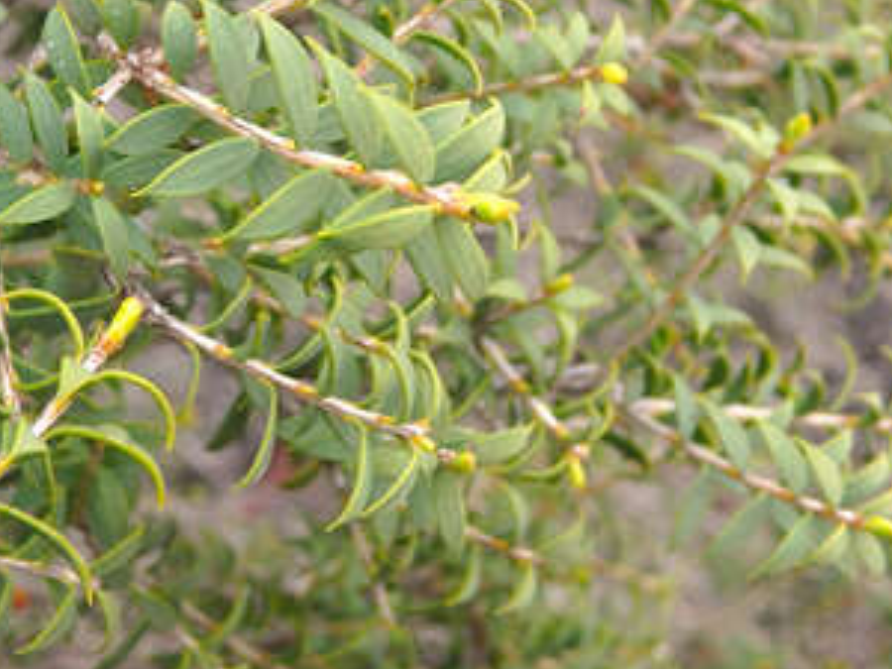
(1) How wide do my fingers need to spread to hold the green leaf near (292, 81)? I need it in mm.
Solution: 4 mm
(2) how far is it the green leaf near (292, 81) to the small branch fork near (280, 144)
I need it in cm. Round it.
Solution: 1 cm
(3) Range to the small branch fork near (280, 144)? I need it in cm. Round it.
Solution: 22 cm
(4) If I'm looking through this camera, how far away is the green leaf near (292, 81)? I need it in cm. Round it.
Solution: 21 cm
